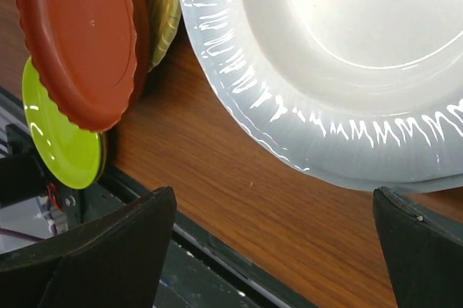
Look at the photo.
For the red-brown plate at 81,7 and the lime green plate at 72,151, which is farther from the gripper's fingertips?
lime green plate

Does the white plate at 384,59 have to move farther from or closer to the camera to get to the red-brown plate at 81,7?
farther

When the white plate at 384,59 is moved to the lime green plate at 72,151, does it go right or left in the photo?
left

Which vertical direction in the image is the red-brown plate at 81,7 from the white plate at 384,59? Answer up or down.
up

